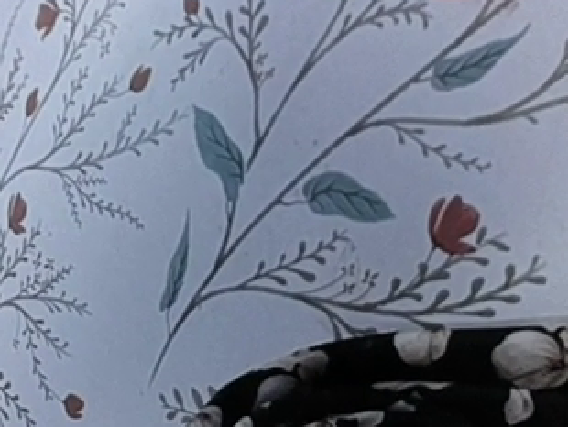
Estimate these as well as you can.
Q1. Determine whether the surface at (x=231, y=413) or the surface at (x=107, y=321) is closer to the camera.
A1. surface at (x=231, y=413)

Q2. Checking: how far is the surface at (x=240, y=303) from my camera right now, in centimeters? Leave out the unit.
A2. 15.6

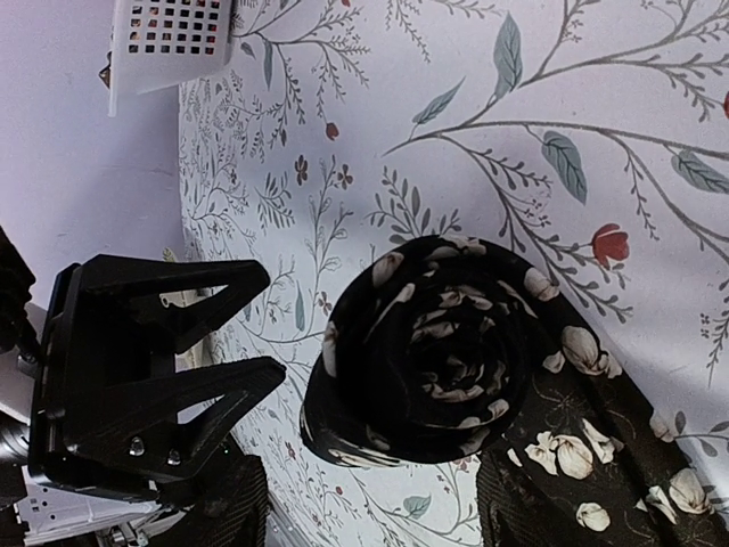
Q3. Determine whether the surface at (x=604, y=448) or the surface at (x=172, y=101) is closer to the camera.
A3. surface at (x=604, y=448)

Q4. Checking: how far is the surface at (x=386, y=234) from my camera right now, in centimeters? Leave out the unit.
A4. 17.0

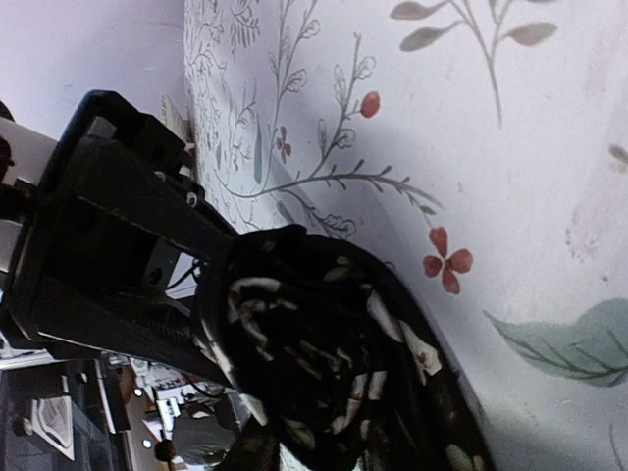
Q5. Determine whether the surface at (x=277, y=176) or the surface at (x=26, y=263) is closer to the camera.
A5. surface at (x=26, y=263)

Q6. Checking: how far is the surface at (x=227, y=295) from my camera right now, in centimeters? Leave out the unit.
A6. 6.6

